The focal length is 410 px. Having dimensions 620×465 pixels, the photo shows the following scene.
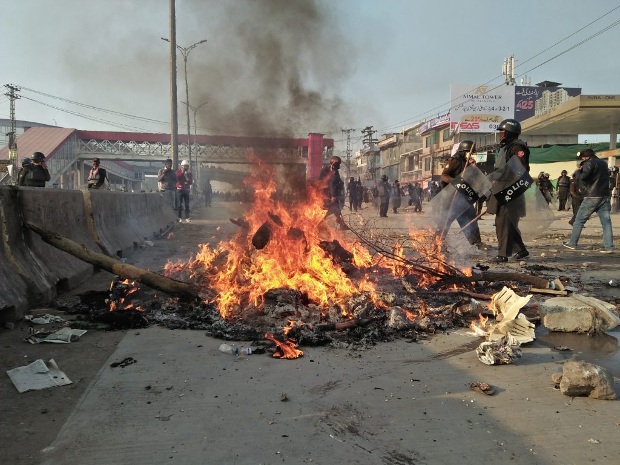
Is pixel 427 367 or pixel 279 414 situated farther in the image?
pixel 427 367

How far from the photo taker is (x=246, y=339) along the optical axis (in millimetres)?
3783

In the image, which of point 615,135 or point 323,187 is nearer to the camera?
point 323,187

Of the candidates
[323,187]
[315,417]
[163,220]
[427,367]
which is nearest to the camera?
[315,417]

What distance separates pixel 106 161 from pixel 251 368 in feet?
220

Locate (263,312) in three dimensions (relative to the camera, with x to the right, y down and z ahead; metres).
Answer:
(-0.49, 0.84, 4.32)

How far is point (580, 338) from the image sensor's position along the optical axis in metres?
3.87

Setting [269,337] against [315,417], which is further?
[269,337]

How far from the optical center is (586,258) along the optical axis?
8188mm

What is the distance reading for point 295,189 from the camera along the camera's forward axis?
7.27m

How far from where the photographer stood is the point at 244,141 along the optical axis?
945cm

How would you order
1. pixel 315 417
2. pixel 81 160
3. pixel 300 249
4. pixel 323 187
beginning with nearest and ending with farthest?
1. pixel 315 417
2. pixel 300 249
3. pixel 323 187
4. pixel 81 160

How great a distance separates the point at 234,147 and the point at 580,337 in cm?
975

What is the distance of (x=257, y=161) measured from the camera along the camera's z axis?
852 centimetres

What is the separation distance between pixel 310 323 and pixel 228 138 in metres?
8.16

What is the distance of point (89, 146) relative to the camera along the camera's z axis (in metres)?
48.6

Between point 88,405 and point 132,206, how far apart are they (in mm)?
7761

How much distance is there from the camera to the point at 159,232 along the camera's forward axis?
37.3 feet

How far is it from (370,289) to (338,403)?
7.50ft

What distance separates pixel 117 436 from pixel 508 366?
277 cm

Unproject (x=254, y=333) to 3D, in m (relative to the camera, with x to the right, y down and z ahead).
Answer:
(-0.53, 0.96, 3.92)

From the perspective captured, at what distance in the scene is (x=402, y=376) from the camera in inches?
119

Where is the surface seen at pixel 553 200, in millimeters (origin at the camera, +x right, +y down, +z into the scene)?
(17533, -2287, 29750)
